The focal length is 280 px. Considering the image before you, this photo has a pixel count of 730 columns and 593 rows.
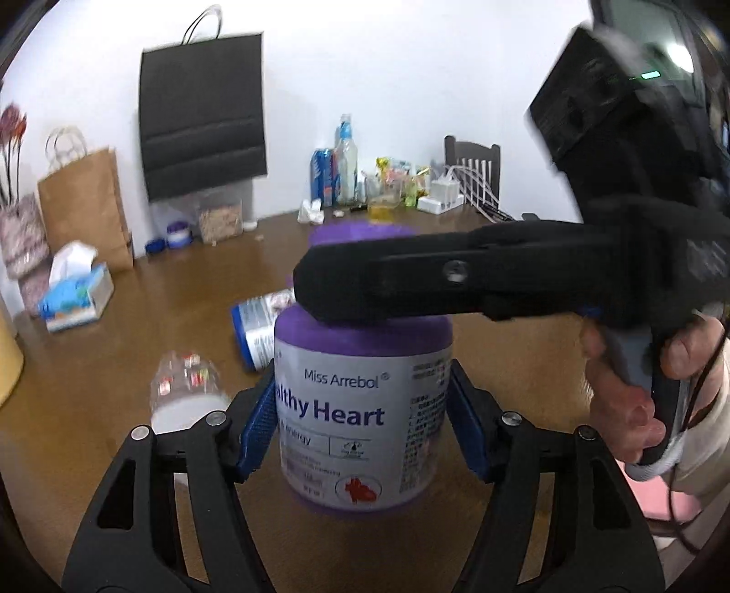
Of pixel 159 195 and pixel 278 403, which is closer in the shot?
pixel 278 403

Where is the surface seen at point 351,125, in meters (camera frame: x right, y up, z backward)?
(-0.032, 0.484, -0.722)

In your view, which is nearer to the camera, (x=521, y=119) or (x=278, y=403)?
(x=278, y=403)

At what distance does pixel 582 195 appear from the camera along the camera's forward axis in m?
0.097

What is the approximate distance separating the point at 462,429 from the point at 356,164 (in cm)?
78.4

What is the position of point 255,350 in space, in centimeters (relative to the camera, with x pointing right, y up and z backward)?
(-8.8, -4.9, -21.7)

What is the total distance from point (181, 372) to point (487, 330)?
1.026 ft

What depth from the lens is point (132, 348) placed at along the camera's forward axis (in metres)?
0.253

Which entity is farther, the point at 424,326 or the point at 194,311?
the point at 194,311

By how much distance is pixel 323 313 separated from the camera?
0.229ft

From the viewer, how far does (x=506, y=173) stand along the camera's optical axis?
124.4cm

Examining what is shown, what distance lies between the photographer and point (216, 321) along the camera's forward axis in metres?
0.311

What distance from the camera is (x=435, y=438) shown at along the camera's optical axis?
0.087 meters

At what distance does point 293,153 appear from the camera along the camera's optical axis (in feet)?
2.174

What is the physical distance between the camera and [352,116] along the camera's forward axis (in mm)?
709

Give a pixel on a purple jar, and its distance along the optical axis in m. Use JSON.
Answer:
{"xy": [360, 410], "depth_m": 0.074}

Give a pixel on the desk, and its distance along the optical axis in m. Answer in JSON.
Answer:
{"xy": [136, 329], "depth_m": 0.283}

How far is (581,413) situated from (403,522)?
0.647ft

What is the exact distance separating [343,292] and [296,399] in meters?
0.038
